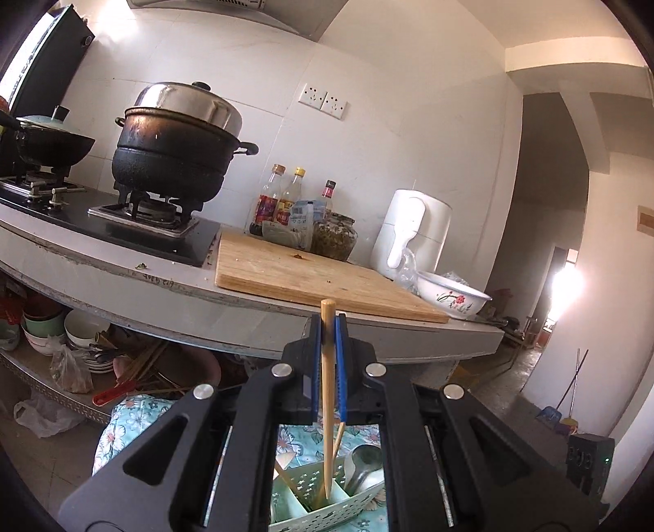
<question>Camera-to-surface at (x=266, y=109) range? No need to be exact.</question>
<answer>Its depth is about 73 centimetres.</answer>
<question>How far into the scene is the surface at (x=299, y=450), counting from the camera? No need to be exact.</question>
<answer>Somewhere near 36 centimetres.</answer>
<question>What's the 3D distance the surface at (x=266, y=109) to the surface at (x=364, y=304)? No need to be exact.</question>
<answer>Estimated: 74 centimetres.</answer>
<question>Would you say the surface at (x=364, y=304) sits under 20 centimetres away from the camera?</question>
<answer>No</answer>
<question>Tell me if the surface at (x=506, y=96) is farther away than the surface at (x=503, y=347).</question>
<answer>No</answer>
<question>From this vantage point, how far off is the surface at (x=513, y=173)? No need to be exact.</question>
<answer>129 centimetres, roughly.</answer>
